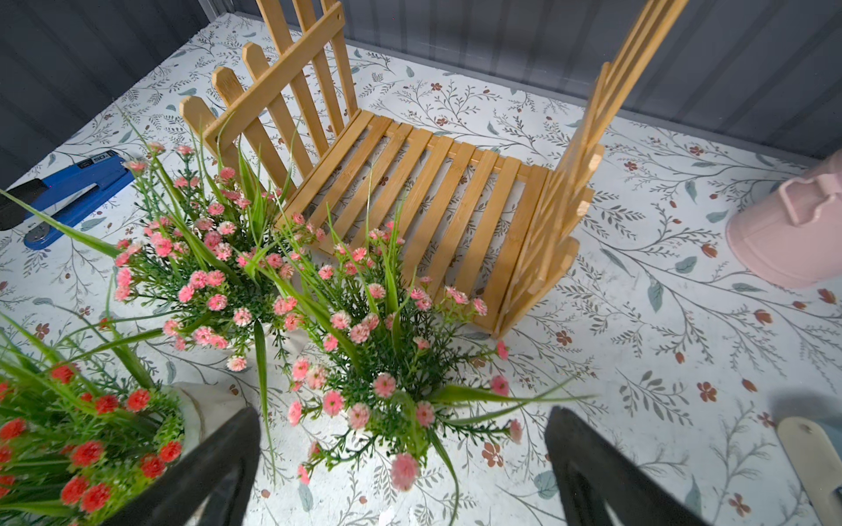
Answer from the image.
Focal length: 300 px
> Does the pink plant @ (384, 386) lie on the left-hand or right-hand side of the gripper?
left
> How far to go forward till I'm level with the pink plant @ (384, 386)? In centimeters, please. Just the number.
3.5
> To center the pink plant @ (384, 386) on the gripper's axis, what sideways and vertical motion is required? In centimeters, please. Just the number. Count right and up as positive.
-1.3, -2.2
